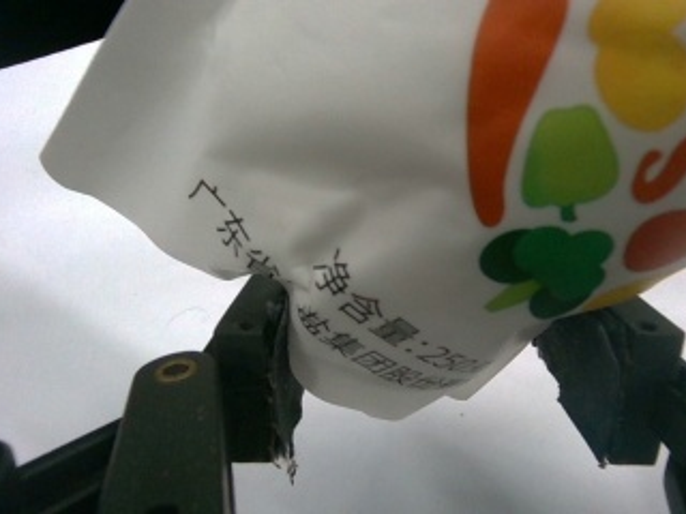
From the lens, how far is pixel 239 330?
0.073 m

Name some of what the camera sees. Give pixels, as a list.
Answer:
- printed bag (444, 161)

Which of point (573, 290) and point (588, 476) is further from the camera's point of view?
point (588, 476)

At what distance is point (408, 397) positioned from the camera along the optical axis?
0.081 meters

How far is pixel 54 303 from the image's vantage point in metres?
0.185

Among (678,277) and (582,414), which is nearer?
(582,414)

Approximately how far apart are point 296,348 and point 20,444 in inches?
4.46

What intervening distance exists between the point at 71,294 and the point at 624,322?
0.189 m

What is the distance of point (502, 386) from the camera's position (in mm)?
147

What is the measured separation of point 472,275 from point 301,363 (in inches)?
1.42

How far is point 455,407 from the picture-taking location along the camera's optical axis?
0.469ft

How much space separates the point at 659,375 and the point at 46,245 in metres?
0.226

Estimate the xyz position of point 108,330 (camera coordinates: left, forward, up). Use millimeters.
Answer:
(83, 173, -26)

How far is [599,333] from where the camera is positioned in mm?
72

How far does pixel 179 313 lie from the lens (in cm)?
17.8

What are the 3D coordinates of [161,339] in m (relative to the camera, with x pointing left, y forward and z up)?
(0.063, 0.169, -0.029)

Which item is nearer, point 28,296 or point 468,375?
point 468,375

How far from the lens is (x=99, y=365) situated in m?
0.163
